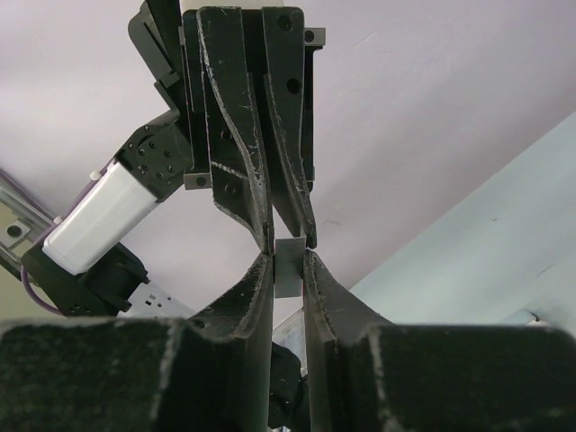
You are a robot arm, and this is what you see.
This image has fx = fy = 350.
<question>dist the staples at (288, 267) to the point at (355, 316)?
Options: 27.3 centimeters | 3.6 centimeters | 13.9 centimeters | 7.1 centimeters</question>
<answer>7.1 centimeters</answer>
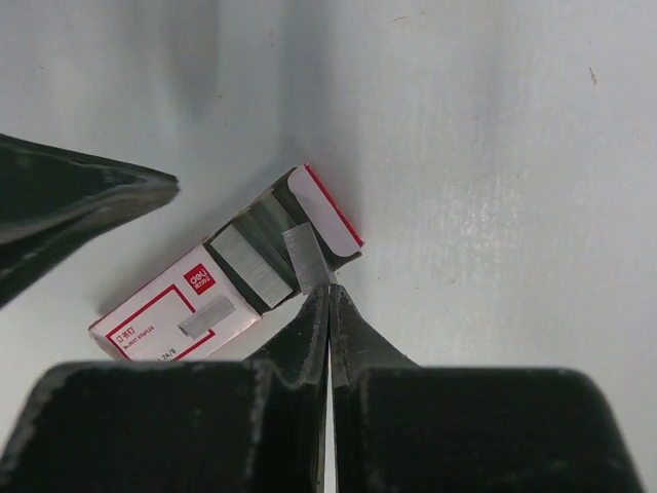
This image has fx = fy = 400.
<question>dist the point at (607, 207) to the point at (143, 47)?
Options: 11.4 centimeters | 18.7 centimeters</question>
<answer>18.7 centimeters</answer>
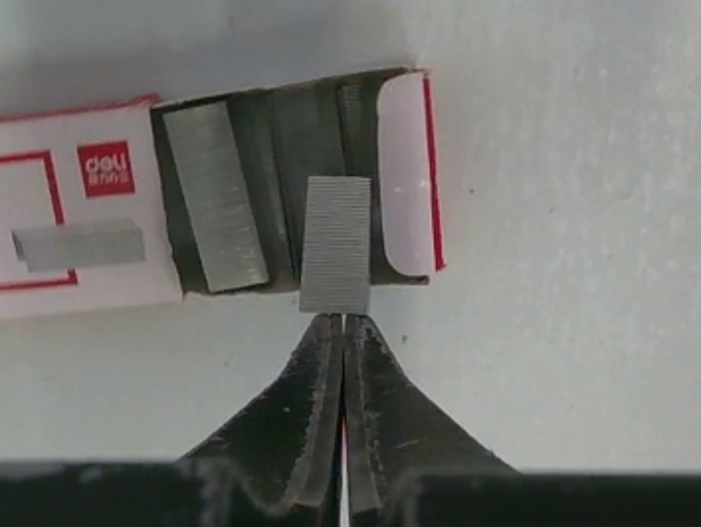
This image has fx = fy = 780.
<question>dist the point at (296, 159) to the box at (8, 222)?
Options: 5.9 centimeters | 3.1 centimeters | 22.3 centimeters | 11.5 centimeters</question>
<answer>5.9 centimeters</answer>
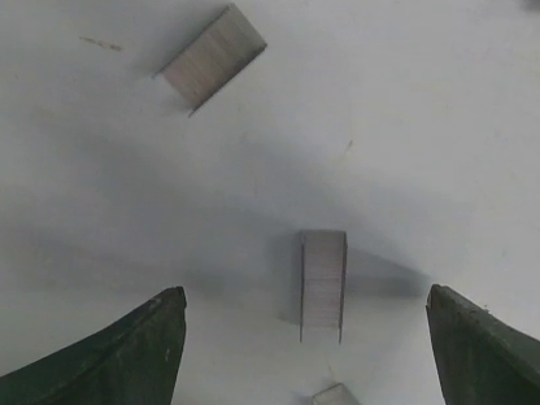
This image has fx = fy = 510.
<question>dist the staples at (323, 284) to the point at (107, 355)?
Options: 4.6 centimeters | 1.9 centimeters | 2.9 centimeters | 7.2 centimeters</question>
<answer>7.2 centimeters</answer>
